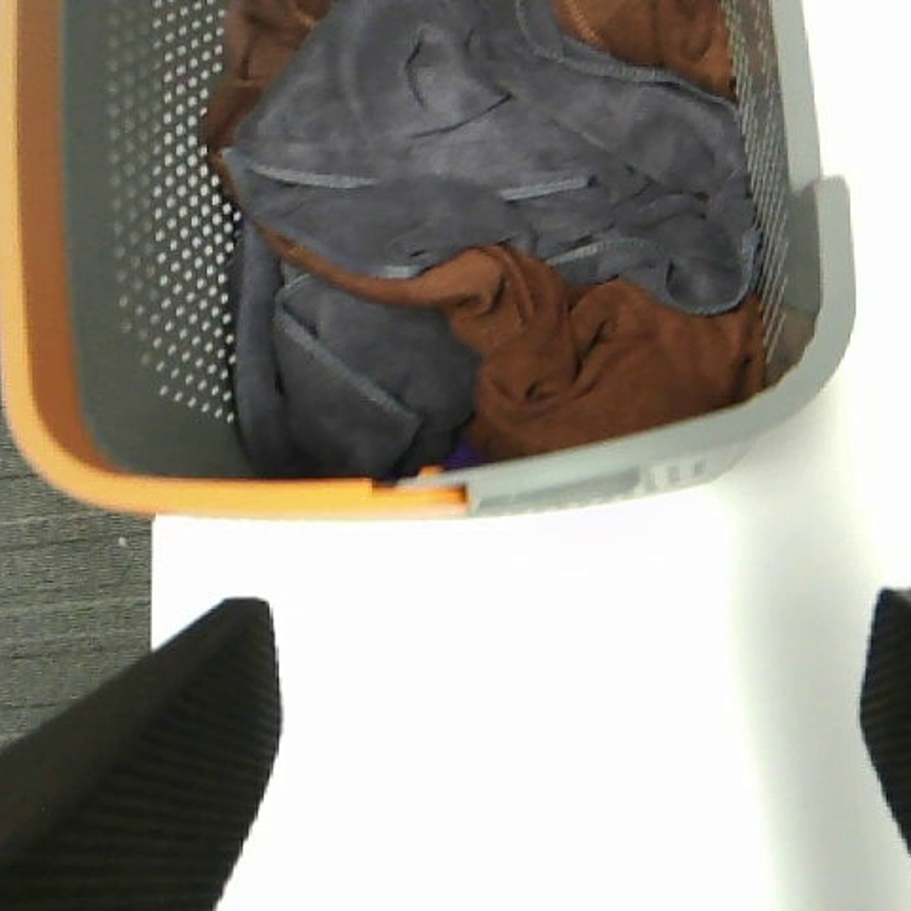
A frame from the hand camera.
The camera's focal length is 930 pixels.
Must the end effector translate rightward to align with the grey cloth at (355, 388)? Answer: nope
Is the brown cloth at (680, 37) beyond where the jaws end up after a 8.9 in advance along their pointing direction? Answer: yep
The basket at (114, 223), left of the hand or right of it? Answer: left
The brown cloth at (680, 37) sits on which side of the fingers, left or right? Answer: right
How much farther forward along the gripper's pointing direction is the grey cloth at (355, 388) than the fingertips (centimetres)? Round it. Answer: 29 cm
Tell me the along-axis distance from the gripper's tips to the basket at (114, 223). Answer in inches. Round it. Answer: 10 in
